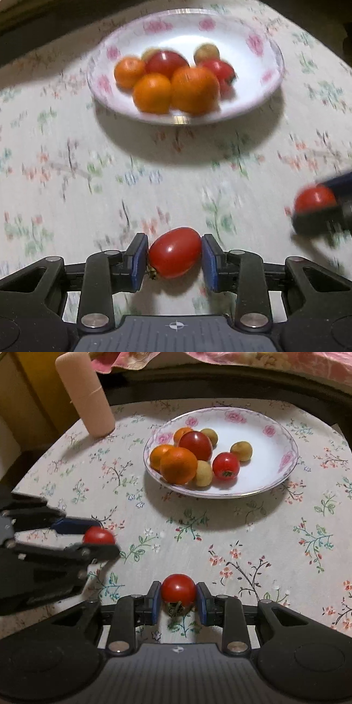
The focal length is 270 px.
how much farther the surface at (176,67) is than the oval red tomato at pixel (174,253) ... 65 millimeters.
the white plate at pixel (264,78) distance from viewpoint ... 225 millimeters.
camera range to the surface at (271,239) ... 172 millimeters.
